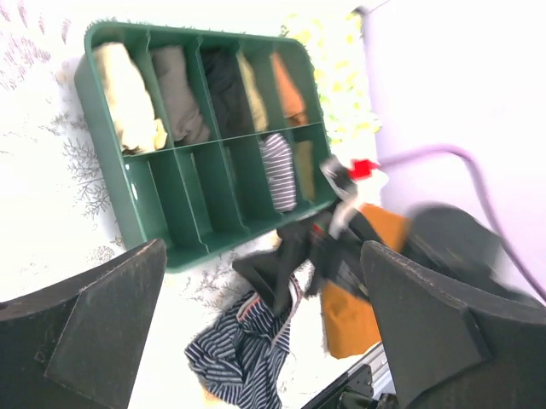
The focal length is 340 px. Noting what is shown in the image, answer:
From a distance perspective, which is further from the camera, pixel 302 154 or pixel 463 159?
pixel 463 159

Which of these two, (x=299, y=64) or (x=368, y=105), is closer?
(x=299, y=64)

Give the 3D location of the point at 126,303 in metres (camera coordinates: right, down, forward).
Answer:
(-0.046, 0.032, 0.110)

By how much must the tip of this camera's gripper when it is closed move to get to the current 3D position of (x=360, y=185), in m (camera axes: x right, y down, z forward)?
(0.081, -0.037, 0.134)

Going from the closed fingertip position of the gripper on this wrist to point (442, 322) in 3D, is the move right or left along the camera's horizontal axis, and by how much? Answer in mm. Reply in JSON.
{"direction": "right", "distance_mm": 45}

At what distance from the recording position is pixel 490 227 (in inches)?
25.16

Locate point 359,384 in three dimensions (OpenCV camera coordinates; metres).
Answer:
(0.181, 0.343, 0.643)

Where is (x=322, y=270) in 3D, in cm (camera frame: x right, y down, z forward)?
(5.5, 6.1, 32.6)

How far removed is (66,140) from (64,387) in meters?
0.321

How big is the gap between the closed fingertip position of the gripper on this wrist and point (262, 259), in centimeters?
19.7

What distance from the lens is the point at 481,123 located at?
0.621 meters

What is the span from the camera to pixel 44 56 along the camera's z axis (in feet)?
1.071

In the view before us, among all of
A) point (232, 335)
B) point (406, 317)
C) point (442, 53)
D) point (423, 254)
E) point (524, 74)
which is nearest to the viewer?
point (406, 317)

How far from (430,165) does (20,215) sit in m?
0.702

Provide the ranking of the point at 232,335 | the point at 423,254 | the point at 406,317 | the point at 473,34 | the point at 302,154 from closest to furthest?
the point at 406,317
the point at 423,254
the point at 232,335
the point at 302,154
the point at 473,34

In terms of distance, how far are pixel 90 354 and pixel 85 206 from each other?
0.295m

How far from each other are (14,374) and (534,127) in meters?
0.735

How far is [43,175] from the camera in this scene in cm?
32.1

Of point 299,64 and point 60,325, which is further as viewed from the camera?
point 299,64

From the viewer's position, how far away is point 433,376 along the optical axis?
0.087 meters

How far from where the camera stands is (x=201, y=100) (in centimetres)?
38.1

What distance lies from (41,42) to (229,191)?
0.241 meters

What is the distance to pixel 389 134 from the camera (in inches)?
29.58

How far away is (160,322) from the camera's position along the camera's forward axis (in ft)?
1.285

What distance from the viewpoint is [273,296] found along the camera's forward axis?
34.7 centimetres

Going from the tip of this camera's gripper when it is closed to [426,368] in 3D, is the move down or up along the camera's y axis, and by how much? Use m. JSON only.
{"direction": "down", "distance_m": 0.026}

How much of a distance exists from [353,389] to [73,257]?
21.41 inches
